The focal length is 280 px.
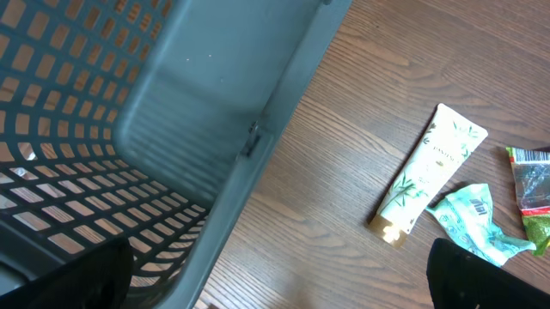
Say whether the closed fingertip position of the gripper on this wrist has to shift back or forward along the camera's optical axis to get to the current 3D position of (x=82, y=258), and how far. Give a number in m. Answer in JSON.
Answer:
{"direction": "back", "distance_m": 0.022}

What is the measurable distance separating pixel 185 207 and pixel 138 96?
210 millimetres

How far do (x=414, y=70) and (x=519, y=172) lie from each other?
207mm

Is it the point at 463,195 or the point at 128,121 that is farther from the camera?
the point at 128,121

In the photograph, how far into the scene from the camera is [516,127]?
398 millimetres

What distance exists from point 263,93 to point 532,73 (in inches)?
15.43

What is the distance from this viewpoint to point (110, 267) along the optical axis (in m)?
0.078

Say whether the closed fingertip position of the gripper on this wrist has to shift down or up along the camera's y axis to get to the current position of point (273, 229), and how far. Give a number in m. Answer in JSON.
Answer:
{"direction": "down", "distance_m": 0.082}

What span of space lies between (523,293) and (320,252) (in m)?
0.385

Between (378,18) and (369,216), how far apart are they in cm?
30.4

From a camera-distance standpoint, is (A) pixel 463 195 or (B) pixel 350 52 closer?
(A) pixel 463 195

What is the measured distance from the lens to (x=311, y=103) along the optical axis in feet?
1.424

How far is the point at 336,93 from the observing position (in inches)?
16.93

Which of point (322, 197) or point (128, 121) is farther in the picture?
point (128, 121)

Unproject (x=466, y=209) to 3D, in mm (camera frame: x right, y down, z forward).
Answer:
(258, 74, 376)

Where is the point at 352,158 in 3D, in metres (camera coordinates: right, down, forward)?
(0.116, 0.004, 0.424)

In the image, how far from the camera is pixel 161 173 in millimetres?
454

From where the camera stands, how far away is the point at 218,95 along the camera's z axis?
1.475 feet

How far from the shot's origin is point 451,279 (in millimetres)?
81

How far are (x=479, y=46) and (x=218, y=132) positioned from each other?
0.413 m

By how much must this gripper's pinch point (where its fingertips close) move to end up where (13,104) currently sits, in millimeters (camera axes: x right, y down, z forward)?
(-267, -86, 186)

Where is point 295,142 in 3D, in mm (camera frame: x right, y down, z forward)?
(29, -21, 435)

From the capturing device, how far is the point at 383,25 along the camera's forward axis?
1.395ft

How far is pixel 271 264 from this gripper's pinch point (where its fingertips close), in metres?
0.366

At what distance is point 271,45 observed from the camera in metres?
0.442
